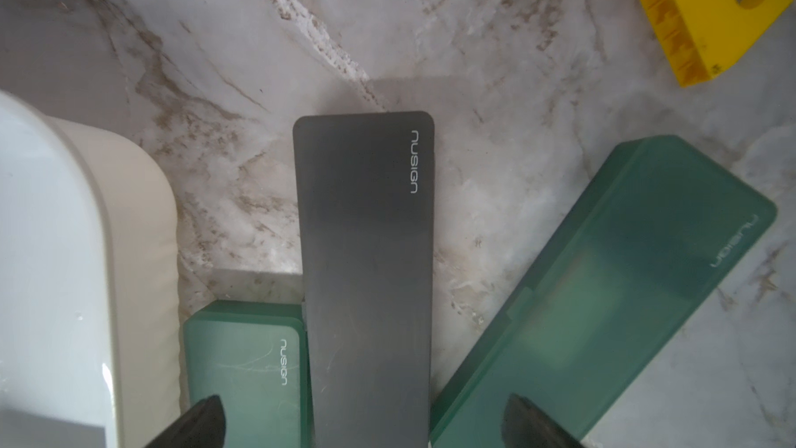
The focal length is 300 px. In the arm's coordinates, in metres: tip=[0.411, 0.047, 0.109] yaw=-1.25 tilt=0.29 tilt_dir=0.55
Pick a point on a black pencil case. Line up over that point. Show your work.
Black pencil case: at (366, 293)
Going straight down, the gripper lands at: (376, 318)
Gap right in the picture ≈ -0.006 m
Gap up in the picture ≈ 0.014 m
Picture right, in the arm's axes = (cos(yaw), sin(yaw)) = (cos(-1.25), sin(-1.25)) = (0.315, -0.949)
Picture up, in the arm's axes = (-sin(yaw), cos(yaw)) = (0.949, 0.315)
Move = gap right * picture right + gap up * picture up = -0.006 * (0.315, -0.949) + 0.014 * (0.949, 0.315) = (0.011, 0.010) m
Target = tip + move = (0.411, 0.047) + (0.011, 0.010) = (0.422, 0.057) m
Length of the move = sqrt(0.011^2 + 0.010^2) = 0.015 m
Lined up before the move (within 0.02 m)? 0.015 < 0.02, so yes
